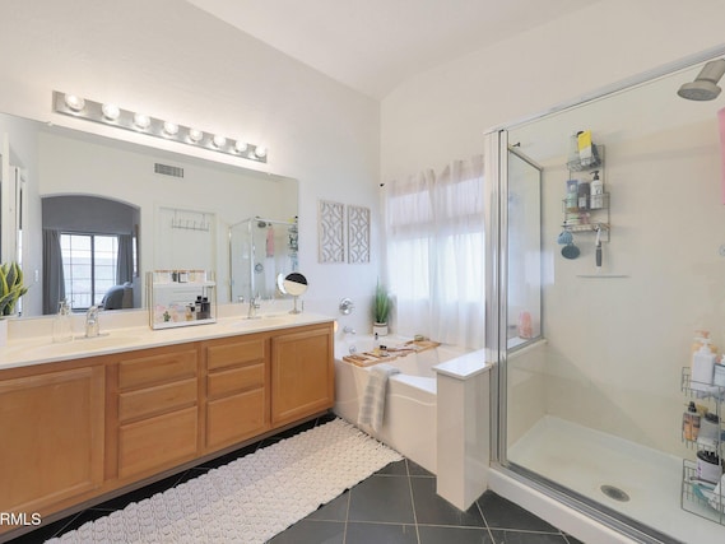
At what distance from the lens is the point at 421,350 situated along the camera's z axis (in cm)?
287

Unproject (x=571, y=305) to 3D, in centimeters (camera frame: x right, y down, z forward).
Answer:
(151, 24, 229)

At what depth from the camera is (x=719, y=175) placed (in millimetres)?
1725

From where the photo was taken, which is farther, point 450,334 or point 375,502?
point 450,334

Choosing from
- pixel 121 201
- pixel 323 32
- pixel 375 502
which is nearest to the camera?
pixel 375 502

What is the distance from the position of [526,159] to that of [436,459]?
204 cm

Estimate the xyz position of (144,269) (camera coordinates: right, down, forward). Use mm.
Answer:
(-1471, -16, 2067)

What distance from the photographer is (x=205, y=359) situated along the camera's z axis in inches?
72.3

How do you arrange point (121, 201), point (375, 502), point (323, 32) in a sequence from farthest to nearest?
point (323, 32), point (121, 201), point (375, 502)

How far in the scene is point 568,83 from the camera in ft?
7.58

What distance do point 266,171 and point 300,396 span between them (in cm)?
188

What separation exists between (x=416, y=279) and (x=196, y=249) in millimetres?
2033

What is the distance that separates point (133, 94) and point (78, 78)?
28 centimetres

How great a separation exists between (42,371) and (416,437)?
196 cm

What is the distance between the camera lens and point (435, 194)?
3.04m

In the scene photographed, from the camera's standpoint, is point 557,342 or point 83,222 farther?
point 557,342

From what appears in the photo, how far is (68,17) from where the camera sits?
1.84 m

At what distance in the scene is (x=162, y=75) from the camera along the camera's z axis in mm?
2180

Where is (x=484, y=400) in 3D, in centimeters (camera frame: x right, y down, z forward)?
(68, 72, 176)

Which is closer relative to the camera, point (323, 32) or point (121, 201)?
point (121, 201)

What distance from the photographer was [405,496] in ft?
5.57

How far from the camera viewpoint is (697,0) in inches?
73.0

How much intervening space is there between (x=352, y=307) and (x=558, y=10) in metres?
2.91
